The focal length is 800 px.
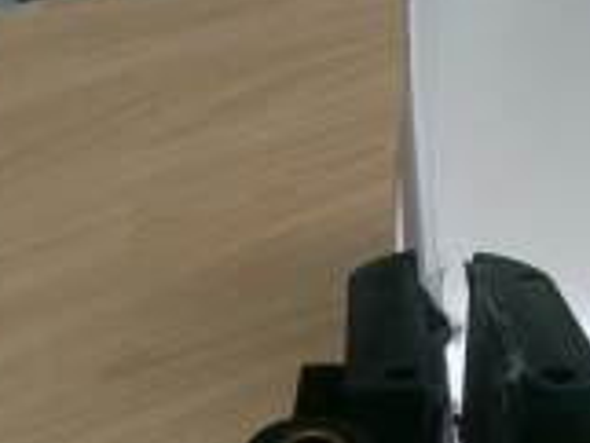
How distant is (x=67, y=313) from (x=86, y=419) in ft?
0.152

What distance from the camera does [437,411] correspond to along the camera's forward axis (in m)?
0.080

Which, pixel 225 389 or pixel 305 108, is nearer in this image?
pixel 225 389

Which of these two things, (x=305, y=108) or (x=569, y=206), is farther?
(x=305, y=108)

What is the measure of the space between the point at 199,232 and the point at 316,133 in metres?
0.077

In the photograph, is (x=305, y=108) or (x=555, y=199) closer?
(x=555, y=199)

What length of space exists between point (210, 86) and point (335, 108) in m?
0.060

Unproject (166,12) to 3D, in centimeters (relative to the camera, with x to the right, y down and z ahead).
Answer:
(-6.5, -10.7, 43.3)

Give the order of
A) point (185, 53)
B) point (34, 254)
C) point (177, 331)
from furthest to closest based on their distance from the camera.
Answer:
1. point (185, 53)
2. point (34, 254)
3. point (177, 331)

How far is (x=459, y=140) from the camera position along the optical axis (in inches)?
8.97

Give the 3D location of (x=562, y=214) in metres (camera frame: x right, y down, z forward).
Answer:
(0.083, -0.002, 0.242)

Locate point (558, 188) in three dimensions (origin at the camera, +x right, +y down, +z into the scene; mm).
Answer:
(81, -10, 238)

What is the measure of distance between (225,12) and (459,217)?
23.9cm

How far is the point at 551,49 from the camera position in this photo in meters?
0.219

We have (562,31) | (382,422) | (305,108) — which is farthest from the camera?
(305,108)

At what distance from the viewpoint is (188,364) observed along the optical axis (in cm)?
26.6

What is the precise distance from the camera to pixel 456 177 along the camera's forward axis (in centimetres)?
23.2

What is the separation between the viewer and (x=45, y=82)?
1.278 feet

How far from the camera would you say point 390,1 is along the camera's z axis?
0.438 m

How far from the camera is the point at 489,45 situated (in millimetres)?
217

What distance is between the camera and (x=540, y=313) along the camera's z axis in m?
0.089

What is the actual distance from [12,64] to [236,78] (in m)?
0.108

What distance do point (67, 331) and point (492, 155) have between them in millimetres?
155
